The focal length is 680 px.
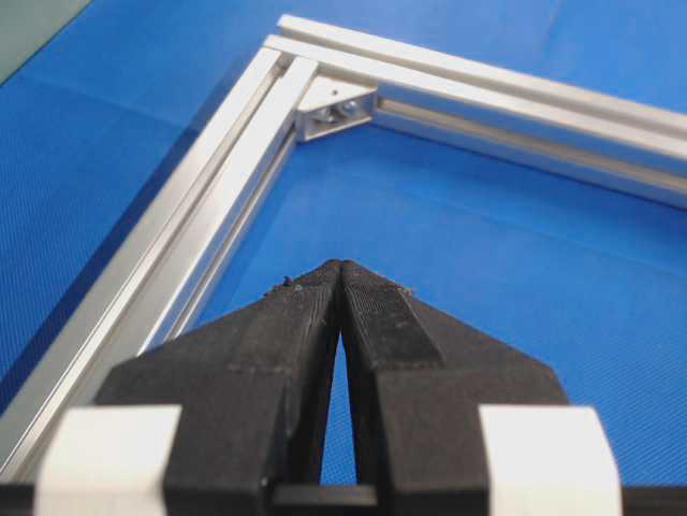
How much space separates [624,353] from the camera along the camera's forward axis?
24.6cm

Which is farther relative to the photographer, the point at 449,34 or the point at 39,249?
the point at 449,34

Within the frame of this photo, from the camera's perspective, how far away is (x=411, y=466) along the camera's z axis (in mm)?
64

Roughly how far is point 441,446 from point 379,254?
0.672 feet

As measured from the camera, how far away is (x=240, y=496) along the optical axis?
62 mm

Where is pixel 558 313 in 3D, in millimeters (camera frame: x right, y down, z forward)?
(85, 22, 256)

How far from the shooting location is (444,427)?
0.222 ft

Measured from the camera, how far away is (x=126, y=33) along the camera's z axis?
13.98 inches

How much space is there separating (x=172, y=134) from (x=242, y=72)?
0.055m

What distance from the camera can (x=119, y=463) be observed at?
64 millimetres

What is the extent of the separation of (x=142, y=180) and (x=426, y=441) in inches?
9.66

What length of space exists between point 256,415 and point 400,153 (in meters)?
0.248

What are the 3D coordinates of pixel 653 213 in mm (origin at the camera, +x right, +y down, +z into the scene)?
(138, -17, 292)

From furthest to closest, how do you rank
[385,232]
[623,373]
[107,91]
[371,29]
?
[371,29] → [107,91] → [385,232] → [623,373]

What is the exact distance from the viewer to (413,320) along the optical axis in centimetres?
10.0

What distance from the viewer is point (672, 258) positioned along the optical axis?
0.277 meters

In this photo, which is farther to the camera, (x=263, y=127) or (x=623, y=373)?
(x=263, y=127)

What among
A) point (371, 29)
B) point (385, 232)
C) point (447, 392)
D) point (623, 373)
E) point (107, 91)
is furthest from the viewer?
point (371, 29)

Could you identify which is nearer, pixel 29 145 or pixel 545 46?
pixel 29 145

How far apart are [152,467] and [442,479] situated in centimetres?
2.7

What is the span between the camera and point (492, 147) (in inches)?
11.88

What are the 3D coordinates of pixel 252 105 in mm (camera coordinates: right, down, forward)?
(-33, -63, 291)

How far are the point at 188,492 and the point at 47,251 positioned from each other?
22.5cm
